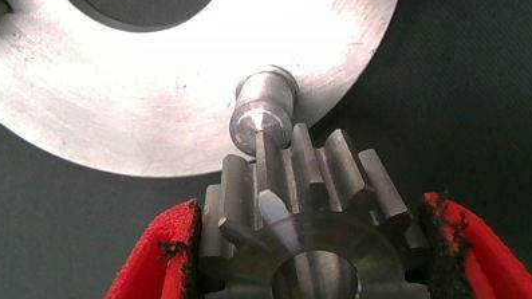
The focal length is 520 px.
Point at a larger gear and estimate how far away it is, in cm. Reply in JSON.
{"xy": [312, 243], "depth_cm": 8.3}
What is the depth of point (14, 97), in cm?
14.4
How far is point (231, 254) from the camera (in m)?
0.084
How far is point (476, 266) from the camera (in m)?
0.076
